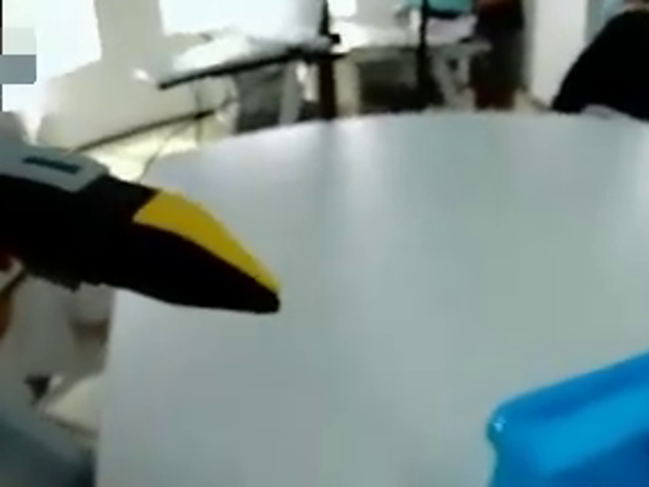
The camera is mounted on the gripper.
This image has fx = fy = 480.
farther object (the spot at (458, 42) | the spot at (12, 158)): the spot at (458, 42)
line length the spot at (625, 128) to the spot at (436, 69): 1.62m
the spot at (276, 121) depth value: 2.26m
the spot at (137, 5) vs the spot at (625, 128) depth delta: 2.66m
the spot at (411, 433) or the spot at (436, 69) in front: the spot at (411, 433)
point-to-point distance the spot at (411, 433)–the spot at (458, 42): 2.30m
